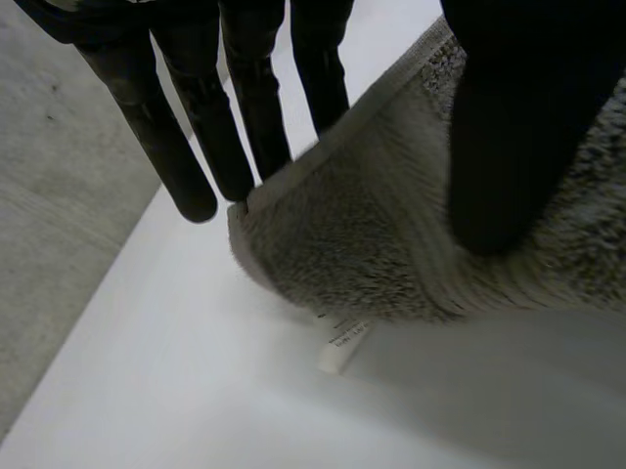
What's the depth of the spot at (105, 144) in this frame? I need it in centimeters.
50.6 cm.

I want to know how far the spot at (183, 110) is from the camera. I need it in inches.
22.8 in.

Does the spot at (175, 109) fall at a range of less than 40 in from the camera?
Yes.

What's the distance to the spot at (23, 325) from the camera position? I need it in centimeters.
43.1 cm.

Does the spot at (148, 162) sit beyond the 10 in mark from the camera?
Yes.

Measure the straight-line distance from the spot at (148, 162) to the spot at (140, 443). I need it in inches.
16.7 in.

